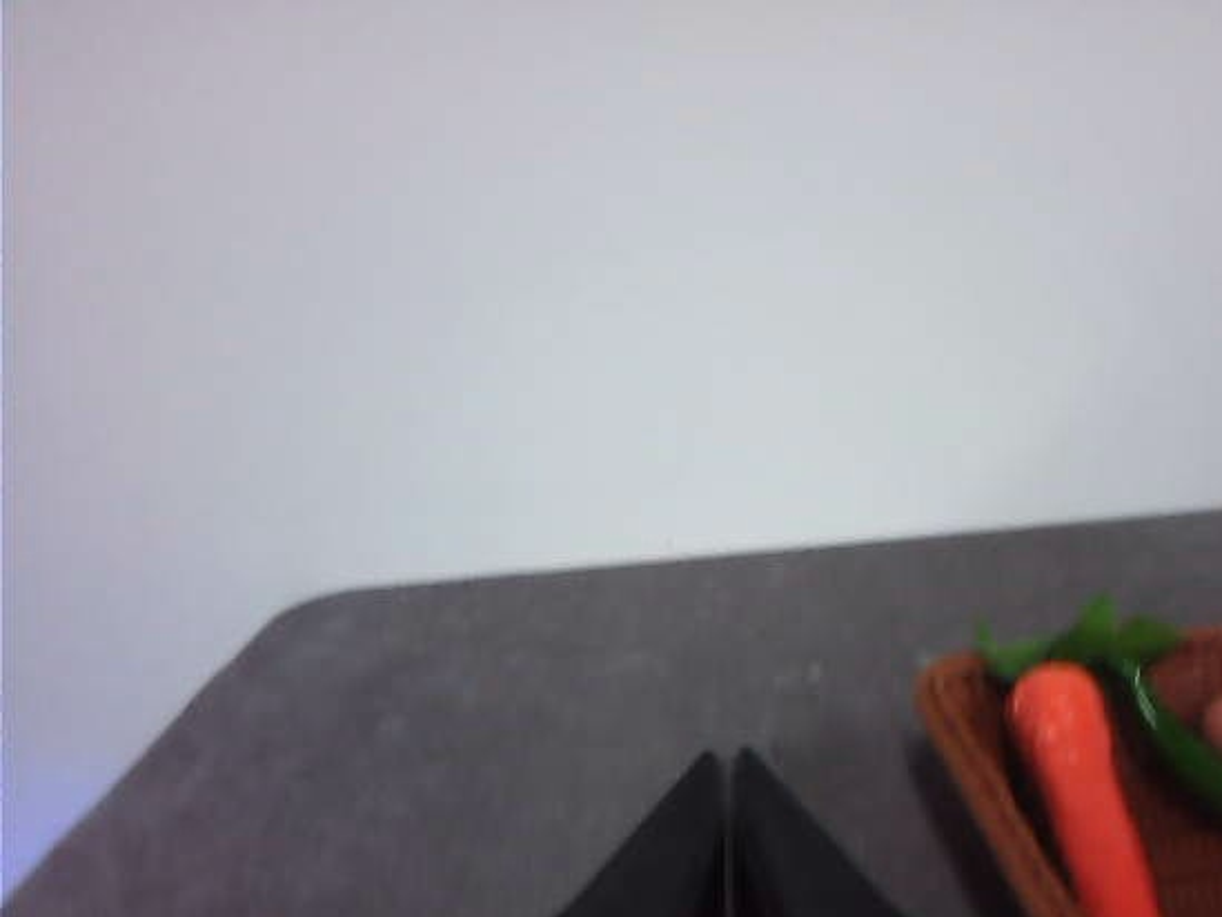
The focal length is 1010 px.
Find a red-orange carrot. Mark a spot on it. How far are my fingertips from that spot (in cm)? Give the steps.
Where the fingertips would meet: at (737, 778), depth ≈ 12.3 cm
Red-orange carrot: at (1056, 702), depth ≈ 40.0 cm
Forward = object depth - fingertip depth = 40.0 - 12.3 = 27.7 cm
Right of the fingertips ≈ 12.8 cm
Down from the fingertips ≈ 3.6 cm
Total distance = sqrt(forward^2 + right^2 + down^2) = sqrt(27.7^2 + 12.8^2 + 3.6^2) = 30.7 cm
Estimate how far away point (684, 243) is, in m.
0.689
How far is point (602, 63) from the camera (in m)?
0.650
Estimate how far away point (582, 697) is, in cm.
57.9
